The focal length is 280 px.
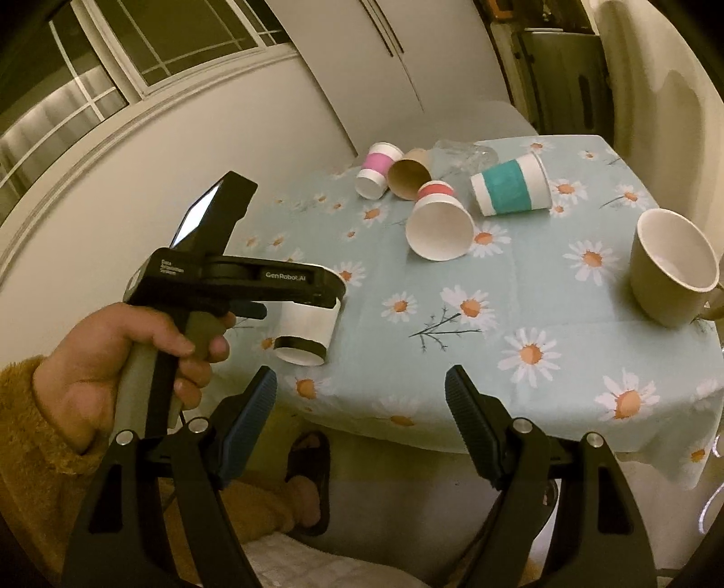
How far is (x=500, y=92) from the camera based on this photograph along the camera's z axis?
1006 millimetres

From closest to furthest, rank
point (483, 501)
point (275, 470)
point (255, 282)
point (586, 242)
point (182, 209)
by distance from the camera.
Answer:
point (255, 282), point (586, 242), point (483, 501), point (275, 470), point (182, 209)

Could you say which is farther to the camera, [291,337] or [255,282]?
[291,337]

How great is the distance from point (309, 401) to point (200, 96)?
43.46 inches

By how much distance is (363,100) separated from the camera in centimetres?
129.8

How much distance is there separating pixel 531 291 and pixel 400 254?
16.6 cm

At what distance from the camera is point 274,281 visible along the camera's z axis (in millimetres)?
176

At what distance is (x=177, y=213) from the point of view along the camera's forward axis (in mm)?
710

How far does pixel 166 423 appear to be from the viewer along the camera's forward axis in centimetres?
13.7

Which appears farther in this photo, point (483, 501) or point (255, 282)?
point (483, 501)

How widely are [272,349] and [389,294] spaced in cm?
16.2

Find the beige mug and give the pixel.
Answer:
(674, 267)

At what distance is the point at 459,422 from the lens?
95mm

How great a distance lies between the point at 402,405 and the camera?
0.740 feet

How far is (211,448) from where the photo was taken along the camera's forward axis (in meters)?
0.065

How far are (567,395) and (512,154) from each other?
40.1 centimetres

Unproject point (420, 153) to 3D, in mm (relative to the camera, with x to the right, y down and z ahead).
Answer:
(97, -229, 381)

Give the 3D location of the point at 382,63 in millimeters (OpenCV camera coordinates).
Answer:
(128, -1268, 1075)
